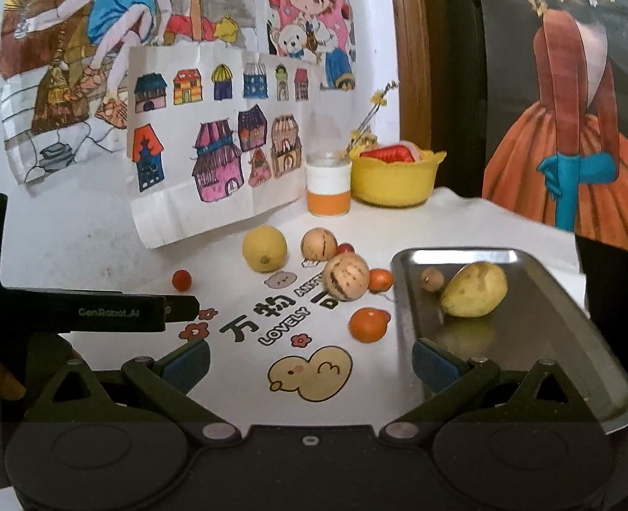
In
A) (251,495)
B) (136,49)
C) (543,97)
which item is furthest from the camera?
(543,97)

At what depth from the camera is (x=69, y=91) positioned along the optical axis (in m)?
0.225

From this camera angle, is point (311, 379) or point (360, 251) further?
point (360, 251)

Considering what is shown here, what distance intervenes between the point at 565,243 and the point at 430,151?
1.209 ft

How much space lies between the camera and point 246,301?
1.096 feet

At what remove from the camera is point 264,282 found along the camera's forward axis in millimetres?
367

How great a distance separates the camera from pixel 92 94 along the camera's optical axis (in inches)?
9.84

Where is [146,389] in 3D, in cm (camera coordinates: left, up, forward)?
(4.3, -3.4, 6.6)

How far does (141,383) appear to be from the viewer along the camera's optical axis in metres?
0.068

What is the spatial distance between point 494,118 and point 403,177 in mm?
451

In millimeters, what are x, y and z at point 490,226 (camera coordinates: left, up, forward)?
(-318, 54, 497)

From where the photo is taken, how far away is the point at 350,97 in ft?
2.014

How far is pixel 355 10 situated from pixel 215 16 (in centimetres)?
38.1

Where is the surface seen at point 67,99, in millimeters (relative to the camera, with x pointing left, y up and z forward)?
(267, 174, 227)

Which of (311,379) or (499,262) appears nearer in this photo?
(311,379)

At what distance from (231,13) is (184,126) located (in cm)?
19.4

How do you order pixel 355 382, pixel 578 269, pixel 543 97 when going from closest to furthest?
pixel 355 382 → pixel 578 269 → pixel 543 97

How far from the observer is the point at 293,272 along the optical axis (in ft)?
1.271

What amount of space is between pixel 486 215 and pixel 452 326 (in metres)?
0.370

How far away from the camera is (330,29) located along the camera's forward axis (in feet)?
1.650

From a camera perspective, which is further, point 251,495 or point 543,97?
point 543,97

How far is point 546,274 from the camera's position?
307 millimetres

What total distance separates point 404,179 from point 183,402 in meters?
0.529
